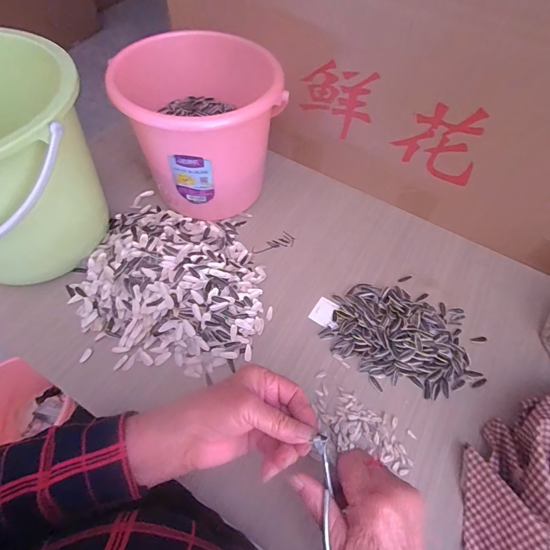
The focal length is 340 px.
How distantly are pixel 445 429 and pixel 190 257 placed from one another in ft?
1.25

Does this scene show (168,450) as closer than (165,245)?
Yes

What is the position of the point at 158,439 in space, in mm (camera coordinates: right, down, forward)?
(-94, 132, 274)

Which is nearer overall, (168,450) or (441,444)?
(168,450)

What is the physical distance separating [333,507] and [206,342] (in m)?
0.23

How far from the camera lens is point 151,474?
28.0 centimetres

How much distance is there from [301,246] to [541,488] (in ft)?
1.25

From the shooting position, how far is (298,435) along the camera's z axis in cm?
27.8

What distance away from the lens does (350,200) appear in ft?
1.95

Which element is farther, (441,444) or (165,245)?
(165,245)

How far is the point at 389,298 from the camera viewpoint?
479 mm

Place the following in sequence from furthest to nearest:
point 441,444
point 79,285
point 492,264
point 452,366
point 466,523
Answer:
point 492,264 → point 79,285 → point 452,366 → point 441,444 → point 466,523

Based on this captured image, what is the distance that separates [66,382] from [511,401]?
535 millimetres

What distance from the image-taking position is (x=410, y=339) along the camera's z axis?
17.12 inches

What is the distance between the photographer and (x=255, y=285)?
485 mm

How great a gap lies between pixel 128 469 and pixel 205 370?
0.16 m

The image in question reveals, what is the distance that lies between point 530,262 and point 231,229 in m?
0.46

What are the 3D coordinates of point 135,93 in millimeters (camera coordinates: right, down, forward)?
(-201, -260, 492)

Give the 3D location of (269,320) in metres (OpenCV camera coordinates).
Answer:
(-0.007, 0.061, 0.459)

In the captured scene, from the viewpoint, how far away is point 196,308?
436 mm

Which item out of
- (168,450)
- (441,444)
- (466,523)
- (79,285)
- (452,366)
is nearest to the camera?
(168,450)

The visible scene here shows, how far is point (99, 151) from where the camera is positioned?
23.94 inches

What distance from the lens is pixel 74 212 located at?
0.45 m
